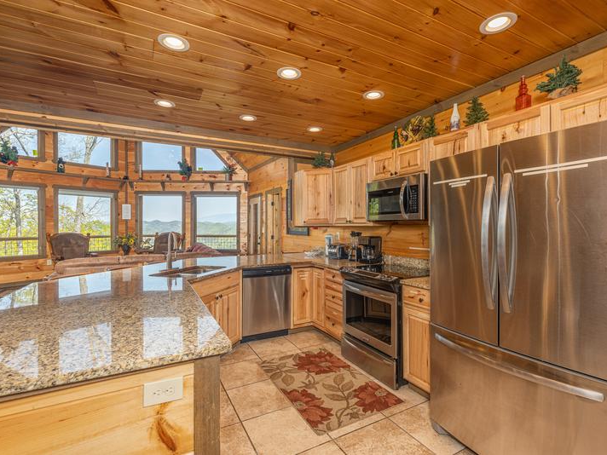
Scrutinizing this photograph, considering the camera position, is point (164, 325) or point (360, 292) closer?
point (164, 325)

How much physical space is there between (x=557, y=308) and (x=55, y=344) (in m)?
2.08

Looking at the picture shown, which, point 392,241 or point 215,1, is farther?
point 392,241

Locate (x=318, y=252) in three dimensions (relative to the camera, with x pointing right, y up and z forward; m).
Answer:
(0.23, -0.38, 4.59)

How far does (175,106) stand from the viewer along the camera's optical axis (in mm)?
3313

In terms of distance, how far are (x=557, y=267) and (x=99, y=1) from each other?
2823 mm

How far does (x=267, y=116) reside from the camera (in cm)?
365

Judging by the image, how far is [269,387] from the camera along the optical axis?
2626 mm

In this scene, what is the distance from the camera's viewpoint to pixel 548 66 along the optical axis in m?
2.29

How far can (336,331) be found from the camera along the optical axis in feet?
11.4

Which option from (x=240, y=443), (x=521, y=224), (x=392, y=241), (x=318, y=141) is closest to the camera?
(x=521, y=224)

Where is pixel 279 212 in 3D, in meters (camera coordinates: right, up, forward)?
(-0.51, 0.31, 6.38)

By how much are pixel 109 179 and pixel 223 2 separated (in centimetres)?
746

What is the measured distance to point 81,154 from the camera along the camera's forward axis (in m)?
7.46

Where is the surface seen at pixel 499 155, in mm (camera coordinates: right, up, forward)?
(1087, 399, 1649)

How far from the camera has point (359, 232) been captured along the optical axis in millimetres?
4025

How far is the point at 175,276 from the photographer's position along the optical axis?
264 cm

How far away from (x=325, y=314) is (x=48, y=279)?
10.3 feet

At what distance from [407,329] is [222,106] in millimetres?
2921

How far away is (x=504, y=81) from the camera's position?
8.49 ft

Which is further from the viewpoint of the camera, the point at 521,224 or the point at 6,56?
the point at 6,56

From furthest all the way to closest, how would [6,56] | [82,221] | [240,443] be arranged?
[82,221] → [6,56] → [240,443]

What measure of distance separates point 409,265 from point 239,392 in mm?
2116
